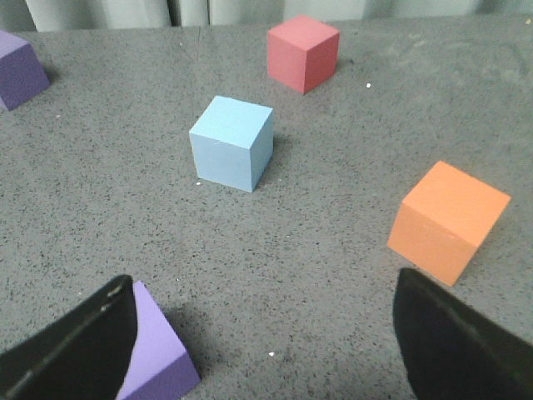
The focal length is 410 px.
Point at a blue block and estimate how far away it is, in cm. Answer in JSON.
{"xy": [231, 137], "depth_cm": 36.5}
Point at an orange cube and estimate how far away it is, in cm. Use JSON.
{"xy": [450, 212], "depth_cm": 30.7}
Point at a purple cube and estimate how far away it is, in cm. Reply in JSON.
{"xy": [22, 77], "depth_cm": 47.8}
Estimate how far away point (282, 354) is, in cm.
30.1
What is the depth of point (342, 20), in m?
0.61
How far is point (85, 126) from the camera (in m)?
0.46
